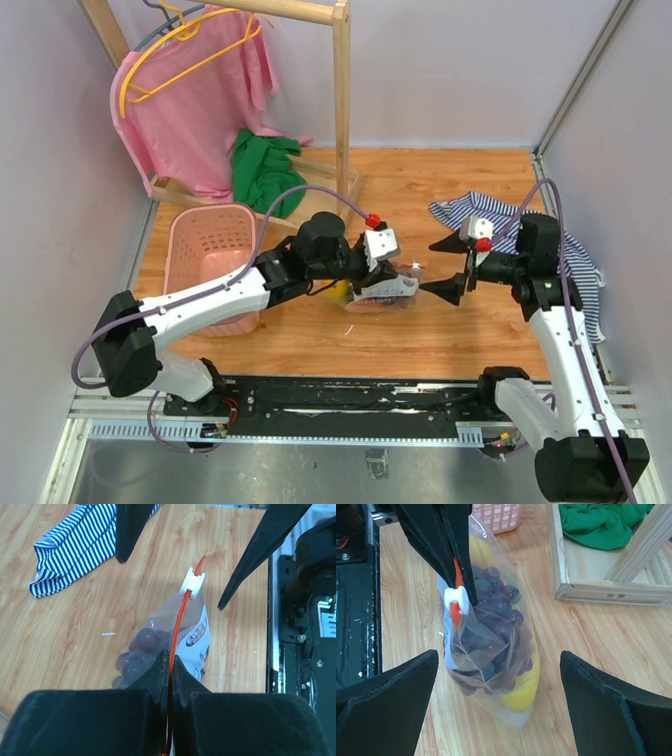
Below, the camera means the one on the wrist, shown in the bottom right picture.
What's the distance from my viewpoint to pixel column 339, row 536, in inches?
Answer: About 19.0 in
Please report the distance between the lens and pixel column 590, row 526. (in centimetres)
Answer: About 52.9 cm
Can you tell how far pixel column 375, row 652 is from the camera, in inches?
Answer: About 15.2 in
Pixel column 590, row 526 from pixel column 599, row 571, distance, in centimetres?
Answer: About 12.0 cm
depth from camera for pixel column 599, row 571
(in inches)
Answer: About 19.7 in
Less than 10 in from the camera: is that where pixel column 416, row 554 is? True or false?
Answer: False
